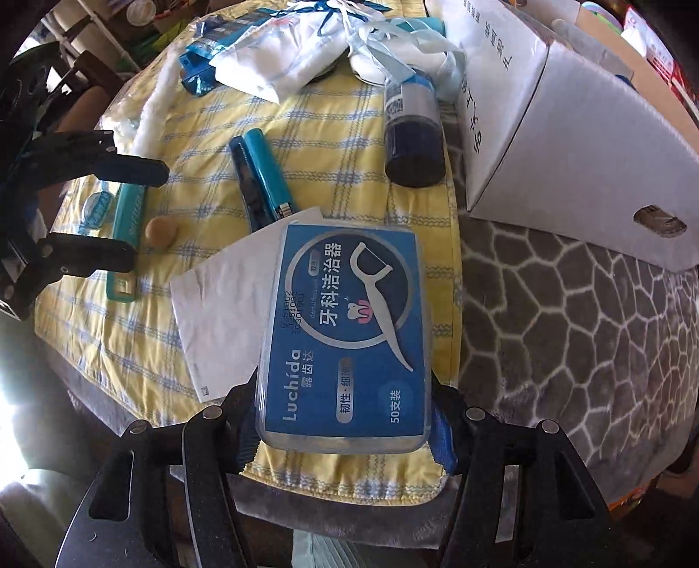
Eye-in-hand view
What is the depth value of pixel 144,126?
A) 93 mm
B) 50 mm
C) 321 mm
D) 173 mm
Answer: D) 173 mm
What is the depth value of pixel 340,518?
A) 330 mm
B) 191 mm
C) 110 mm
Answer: C) 110 mm
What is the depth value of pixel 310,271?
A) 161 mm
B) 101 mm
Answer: B) 101 mm
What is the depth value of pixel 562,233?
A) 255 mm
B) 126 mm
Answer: B) 126 mm
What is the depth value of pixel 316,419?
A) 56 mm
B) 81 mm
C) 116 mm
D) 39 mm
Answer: B) 81 mm
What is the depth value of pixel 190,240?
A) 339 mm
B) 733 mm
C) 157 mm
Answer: C) 157 mm
